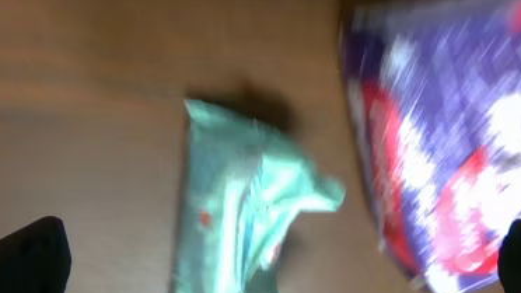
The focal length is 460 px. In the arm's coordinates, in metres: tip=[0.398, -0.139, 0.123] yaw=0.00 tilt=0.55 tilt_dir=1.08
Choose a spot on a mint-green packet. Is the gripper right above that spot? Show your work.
Mint-green packet: pixel (256, 182)
Spot straight below the gripper: (213, 165)
Offset right in the picture ≈ 0.017 m
Offset up in the picture ≈ -0.006 m
Picture right, in the arm's axes = (cos(yaw), sin(yaw)) = (cos(0.00), sin(0.00)) = (1.000, 0.000)
Picture up, in the arm's axes = (-sin(yaw), cos(yaw)) = (0.000, 1.000)
Move = offset right * picture right + offset up * picture up = 0.017 * (1.000, 0.000) + (-0.006) * (0.000, 1.000) = (0.017, -0.006) m
Target = tip + move = (0.398, -0.139) + (0.017, -0.006) = (0.415, -0.145) m
Length of the move = sqrt(0.017^2 + (-0.006)^2) = 0.018 m
Lined up (within 0.02 m)? 0.018 < 0.02, so yes
